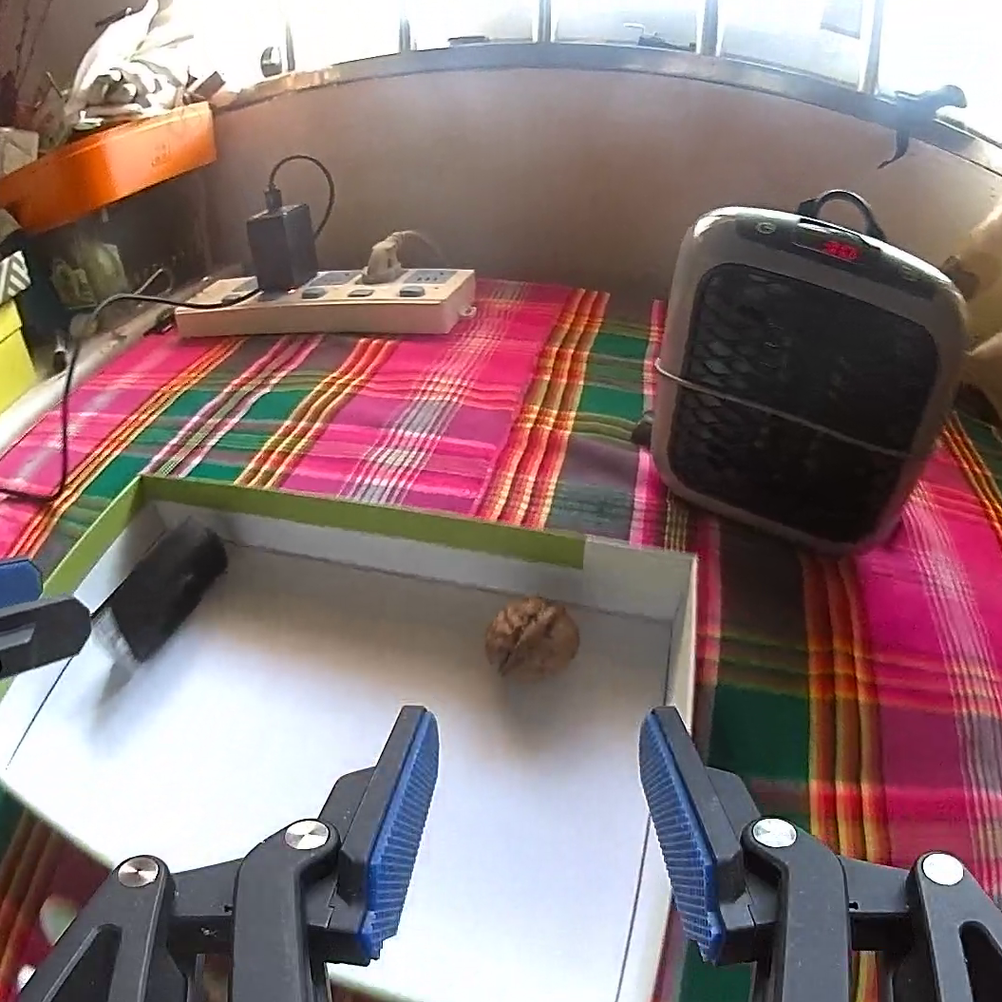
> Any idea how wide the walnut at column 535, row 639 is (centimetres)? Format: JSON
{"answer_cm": 2.9}
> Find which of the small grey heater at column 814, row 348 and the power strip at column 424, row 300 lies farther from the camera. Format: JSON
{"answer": "power strip"}
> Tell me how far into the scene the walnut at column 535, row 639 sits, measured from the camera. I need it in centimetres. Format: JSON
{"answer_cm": 17.9}
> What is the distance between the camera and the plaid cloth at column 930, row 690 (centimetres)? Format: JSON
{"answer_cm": 19.1}
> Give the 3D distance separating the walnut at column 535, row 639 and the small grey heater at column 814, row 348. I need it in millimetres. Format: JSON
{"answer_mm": 140}
